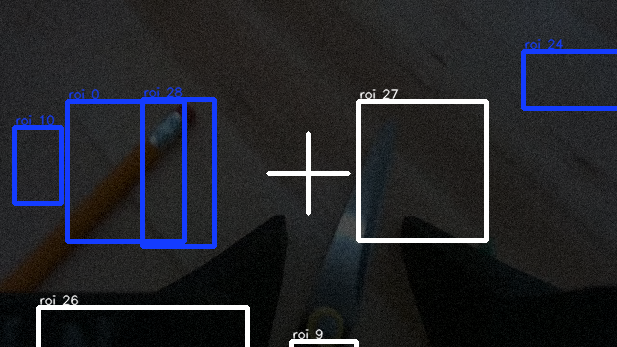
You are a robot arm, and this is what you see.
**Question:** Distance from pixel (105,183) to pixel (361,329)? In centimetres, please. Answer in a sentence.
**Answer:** They're about 9.7 centimetres apart.

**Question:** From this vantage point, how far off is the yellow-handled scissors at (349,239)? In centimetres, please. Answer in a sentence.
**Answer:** The camera is 10.6 centimetres from the yellow-handled scissors at (349,239).

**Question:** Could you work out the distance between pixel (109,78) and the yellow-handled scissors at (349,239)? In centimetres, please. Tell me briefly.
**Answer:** About 11.2 centimetres, straight-line.

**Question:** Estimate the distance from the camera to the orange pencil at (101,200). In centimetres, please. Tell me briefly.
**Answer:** Around 10.3 centimetres.

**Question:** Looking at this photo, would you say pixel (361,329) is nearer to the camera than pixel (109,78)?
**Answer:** yes

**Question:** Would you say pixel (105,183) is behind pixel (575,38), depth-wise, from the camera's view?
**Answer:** no

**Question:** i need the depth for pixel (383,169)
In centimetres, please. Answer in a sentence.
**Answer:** It's roughly 11.7 centimetres from the lens.

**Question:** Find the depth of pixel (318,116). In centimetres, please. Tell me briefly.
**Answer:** About 12.4 centimetres.

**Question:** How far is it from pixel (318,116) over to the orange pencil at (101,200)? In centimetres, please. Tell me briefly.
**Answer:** approx 8.2 centimetres

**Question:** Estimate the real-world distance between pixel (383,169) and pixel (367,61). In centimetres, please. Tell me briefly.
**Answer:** Estimated: 5.0 centimetres.

